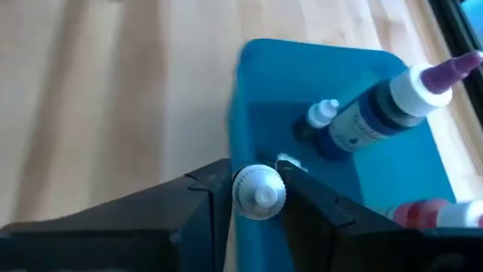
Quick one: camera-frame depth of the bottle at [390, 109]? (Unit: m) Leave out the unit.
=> 0.164
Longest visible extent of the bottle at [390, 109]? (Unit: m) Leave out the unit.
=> 0.114
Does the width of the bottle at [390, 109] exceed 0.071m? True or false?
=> false
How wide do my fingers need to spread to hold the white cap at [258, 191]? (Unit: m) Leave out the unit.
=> 0.017
